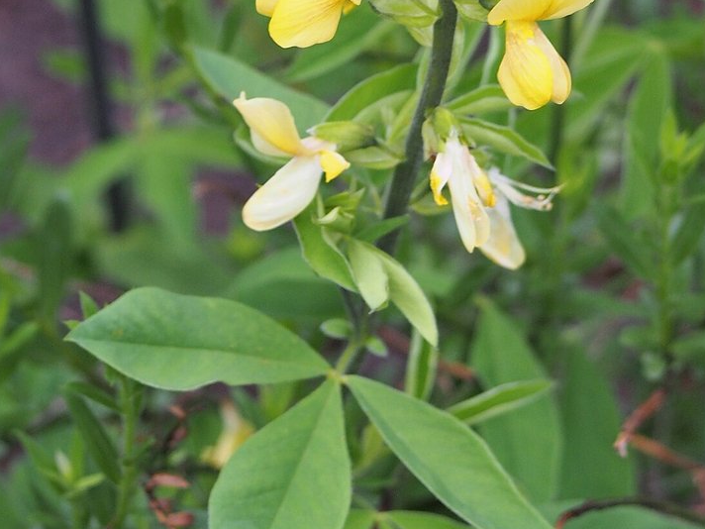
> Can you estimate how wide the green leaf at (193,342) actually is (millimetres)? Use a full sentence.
The width across the green leaf at (193,342) works out to 23 mm.
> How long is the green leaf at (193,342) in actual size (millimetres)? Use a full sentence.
At its longest, the green leaf at (193,342) measures roughly 62 mm.
